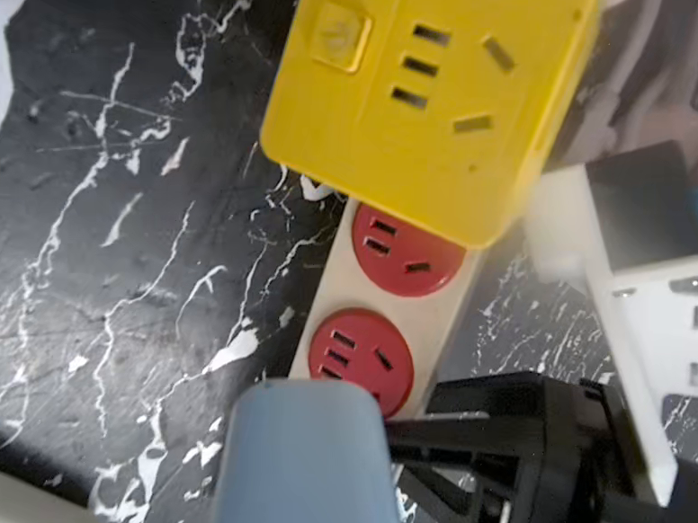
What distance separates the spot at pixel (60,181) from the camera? About 160 mm.
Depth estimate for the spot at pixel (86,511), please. About 203 mm.
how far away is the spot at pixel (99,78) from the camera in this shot About 155 mm.
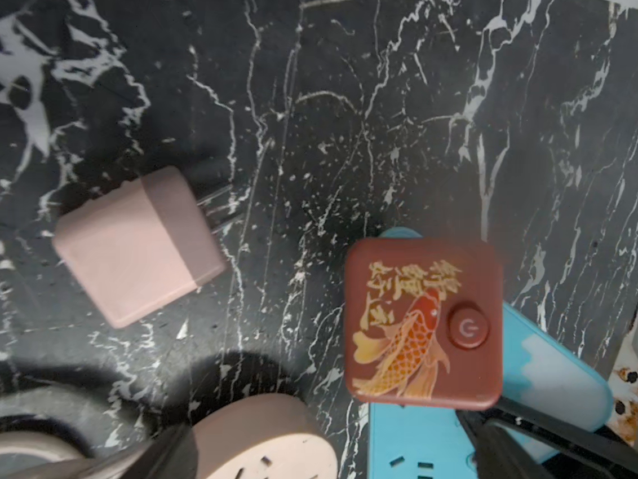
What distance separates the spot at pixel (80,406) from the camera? About 166 mm.
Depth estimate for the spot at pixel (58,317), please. About 152 mm.
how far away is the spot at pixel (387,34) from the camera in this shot About 182 mm.
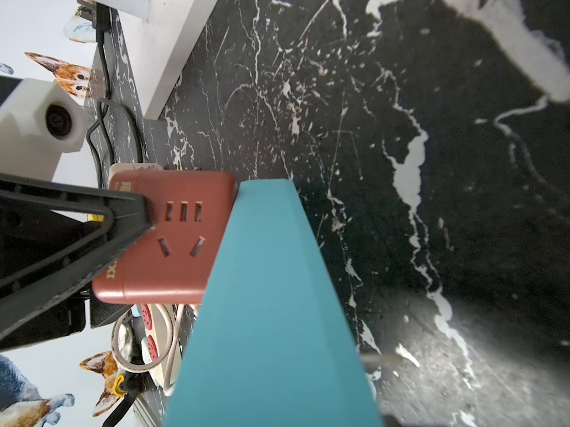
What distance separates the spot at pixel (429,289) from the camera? About 106 mm.
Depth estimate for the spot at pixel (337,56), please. About 121 mm.
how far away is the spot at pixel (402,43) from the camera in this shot About 101 mm.
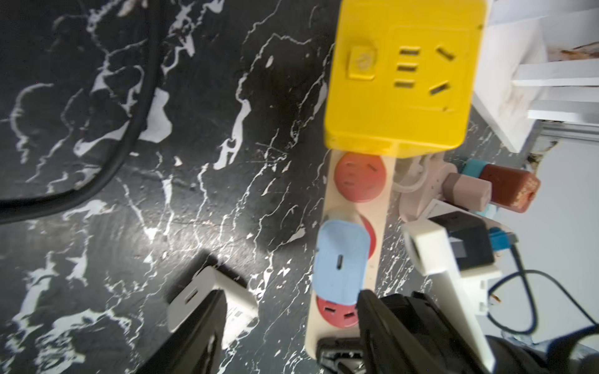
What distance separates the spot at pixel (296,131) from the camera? About 183 mm.
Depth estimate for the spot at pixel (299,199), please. About 208 mm.
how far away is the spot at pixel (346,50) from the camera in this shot About 89 mm.
